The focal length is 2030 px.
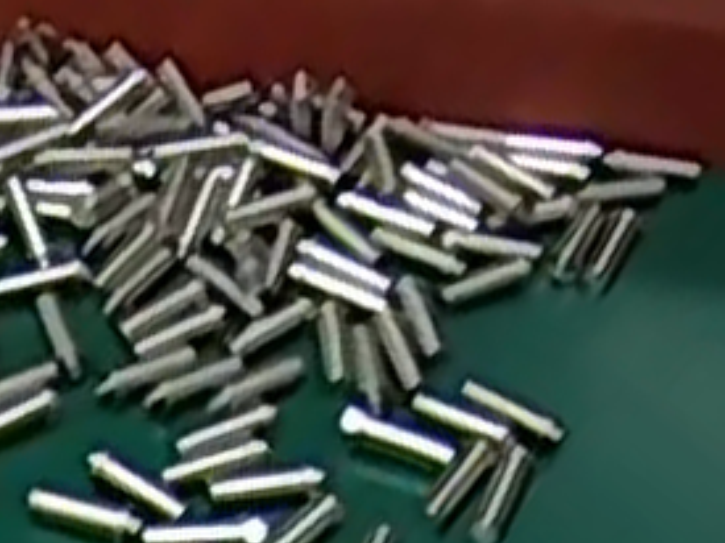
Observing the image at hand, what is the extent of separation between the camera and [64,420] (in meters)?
0.378

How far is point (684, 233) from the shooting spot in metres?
0.441

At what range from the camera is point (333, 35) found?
0.438m

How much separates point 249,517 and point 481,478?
44 millimetres

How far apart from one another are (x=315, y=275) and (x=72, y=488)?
74 millimetres

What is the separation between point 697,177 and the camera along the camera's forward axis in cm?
44.4

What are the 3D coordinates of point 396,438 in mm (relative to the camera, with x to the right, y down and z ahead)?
(6, 31, 380)

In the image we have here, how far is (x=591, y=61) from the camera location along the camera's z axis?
1.461ft

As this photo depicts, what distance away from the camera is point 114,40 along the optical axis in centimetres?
44.1

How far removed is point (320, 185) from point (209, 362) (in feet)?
0.172

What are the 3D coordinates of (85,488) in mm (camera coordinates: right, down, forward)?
(-50, 39, 364)

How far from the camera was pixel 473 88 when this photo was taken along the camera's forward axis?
1.479 feet

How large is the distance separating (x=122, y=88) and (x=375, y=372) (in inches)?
3.51

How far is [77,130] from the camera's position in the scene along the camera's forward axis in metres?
0.424

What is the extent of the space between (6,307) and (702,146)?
15.8cm

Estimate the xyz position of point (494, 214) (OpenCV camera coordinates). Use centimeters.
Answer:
(2.7, -1.2, 42.6)

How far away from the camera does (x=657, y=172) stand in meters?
0.441

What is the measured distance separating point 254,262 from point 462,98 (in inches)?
2.87
